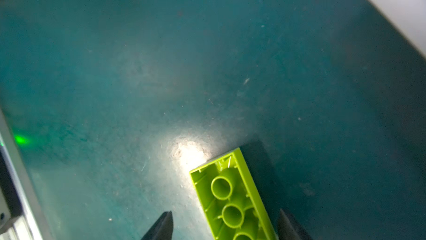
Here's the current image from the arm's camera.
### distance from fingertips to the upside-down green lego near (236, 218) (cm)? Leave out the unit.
1

